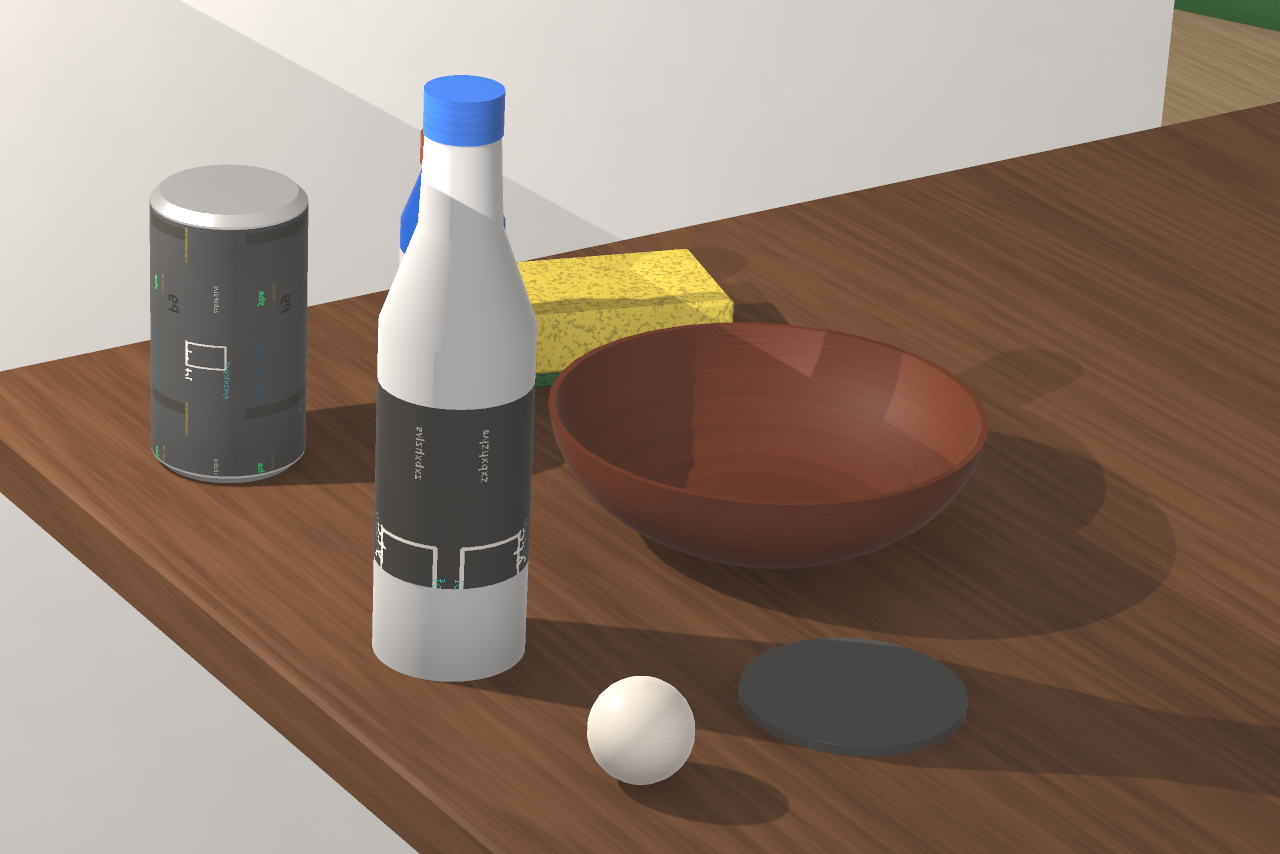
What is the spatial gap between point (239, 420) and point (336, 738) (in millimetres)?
208

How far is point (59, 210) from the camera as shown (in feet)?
6.818

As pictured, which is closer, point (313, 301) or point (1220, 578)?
point (1220, 578)

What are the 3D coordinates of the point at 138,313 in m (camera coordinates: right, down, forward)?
(-0.273, -0.062, 2.131)

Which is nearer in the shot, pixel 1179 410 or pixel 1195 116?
pixel 1179 410

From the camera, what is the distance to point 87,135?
2.071 meters

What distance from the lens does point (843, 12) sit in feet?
7.671

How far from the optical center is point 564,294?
69.76 inches

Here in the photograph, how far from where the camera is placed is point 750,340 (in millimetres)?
1705

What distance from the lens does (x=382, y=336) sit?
1.467 m

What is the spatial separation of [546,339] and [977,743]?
35.8 centimetres

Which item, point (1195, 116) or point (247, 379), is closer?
point (247, 379)

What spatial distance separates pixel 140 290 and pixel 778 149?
0.429 metres

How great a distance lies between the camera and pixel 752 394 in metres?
1.704

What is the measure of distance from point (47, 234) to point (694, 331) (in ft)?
1.682

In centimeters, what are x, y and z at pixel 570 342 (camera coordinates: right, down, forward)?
(-3.1, -3.8, 175.7)

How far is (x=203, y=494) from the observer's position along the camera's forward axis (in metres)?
1.646

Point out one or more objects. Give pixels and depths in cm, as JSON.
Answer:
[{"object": "can", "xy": [228, 322], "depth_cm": 162.2}, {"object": "coaster", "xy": [853, 696], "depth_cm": 150.2}]
